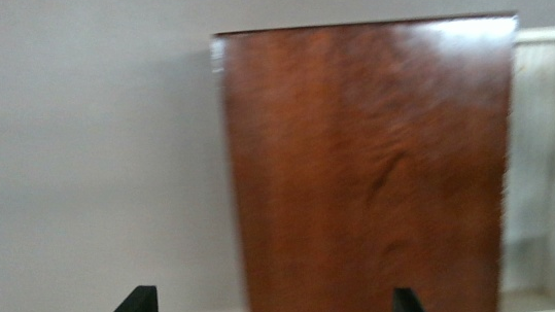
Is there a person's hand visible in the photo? No, there isn't.
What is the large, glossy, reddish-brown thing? A flat panel that looks like polished wood, perhaps a cabinet door.
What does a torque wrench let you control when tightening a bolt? How much turning force is applied.
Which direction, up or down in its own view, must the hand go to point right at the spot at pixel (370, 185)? Up
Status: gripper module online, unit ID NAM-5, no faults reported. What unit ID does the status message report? NAM-5
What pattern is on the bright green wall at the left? The surface at the left is plain grey, not bright green.
